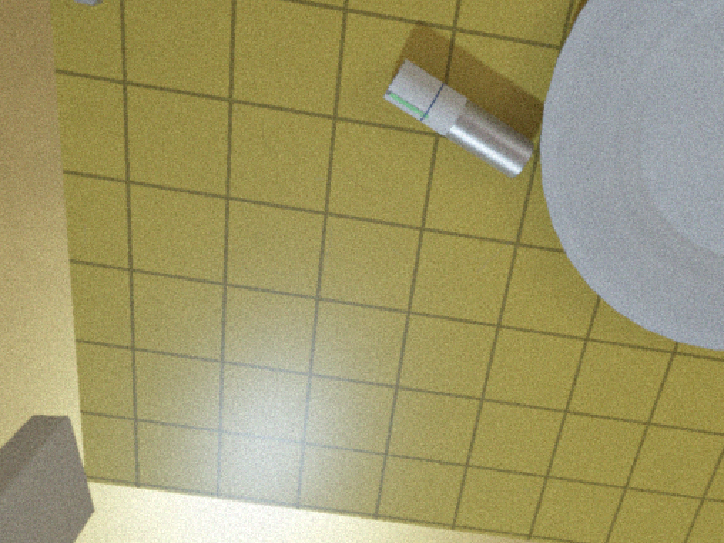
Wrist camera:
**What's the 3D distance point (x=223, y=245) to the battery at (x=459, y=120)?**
0.131m

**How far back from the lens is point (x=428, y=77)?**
0.285m

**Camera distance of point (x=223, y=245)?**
0.345m

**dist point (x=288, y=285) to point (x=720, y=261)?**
0.206m

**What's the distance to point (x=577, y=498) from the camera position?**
0.387m

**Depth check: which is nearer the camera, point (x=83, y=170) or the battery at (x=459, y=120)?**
the battery at (x=459, y=120)

